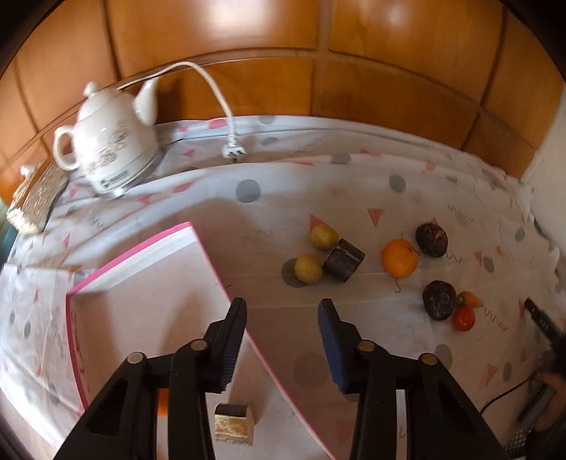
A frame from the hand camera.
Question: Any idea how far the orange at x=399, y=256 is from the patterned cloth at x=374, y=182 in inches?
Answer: That's roughly 5.4 in.

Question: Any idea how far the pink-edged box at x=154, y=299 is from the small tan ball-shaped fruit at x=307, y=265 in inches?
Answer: That's roughly 6.0 in.

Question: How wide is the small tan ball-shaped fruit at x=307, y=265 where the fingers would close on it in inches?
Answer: 1.0 in

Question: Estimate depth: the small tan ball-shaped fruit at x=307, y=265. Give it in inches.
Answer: Roughly 7.4 in from the viewpoint.

